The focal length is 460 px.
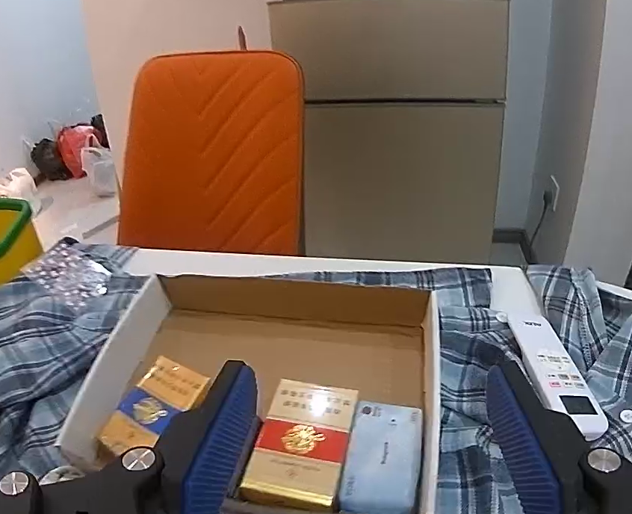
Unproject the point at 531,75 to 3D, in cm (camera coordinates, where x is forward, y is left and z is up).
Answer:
(130.6, -69.6, 60.1)

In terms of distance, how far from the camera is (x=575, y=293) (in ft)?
1.165

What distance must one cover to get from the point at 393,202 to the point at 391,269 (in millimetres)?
683

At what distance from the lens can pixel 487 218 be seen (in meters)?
1.079

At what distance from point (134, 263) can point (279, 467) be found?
1.052 ft

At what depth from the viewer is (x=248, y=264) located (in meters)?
0.474

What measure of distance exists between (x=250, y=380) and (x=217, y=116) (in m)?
0.571

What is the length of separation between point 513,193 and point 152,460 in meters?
1.689

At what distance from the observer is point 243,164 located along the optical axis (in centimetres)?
61.8

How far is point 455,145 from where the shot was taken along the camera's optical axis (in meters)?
0.987

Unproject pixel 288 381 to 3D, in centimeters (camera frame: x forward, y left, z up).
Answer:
(30.6, 2.0, -8.5)

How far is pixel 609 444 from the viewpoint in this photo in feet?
0.742

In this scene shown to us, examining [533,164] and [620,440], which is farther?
[533,164]

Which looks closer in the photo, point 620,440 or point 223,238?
point 620,440

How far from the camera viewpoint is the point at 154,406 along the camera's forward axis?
0.298 m

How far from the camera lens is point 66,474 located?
0.844ft

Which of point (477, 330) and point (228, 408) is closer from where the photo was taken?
point (228, 408)

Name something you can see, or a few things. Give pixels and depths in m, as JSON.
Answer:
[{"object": "open cardboard box", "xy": [296, 312], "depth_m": 0.376}, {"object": "white remote", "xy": [559, 381], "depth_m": 0.270}]
